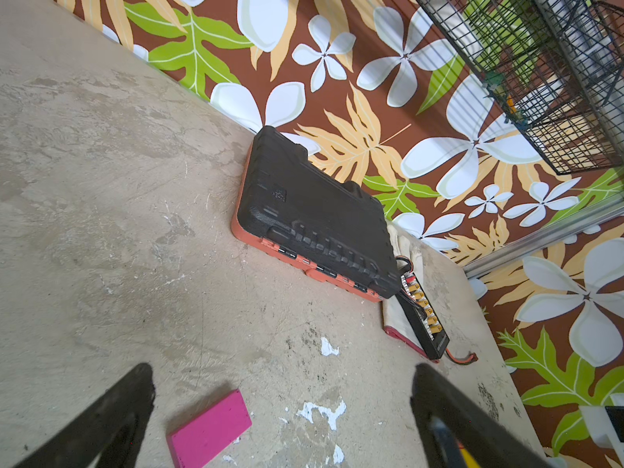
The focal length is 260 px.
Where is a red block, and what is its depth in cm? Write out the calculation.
Location: (199, 441)
Endpoints: (199, 416), (222, 450)
Size in pixels = √((222 − 199)² + (450 − 416)²) = 41 px
Actual size ≈ 3.0 cm
Distance = focal length × actual size / size in pixels = 260 × 3.0 / 41 = 19.0 cm
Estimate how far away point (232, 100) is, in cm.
48.3
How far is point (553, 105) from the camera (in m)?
0.443
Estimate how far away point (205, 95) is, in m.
0.478
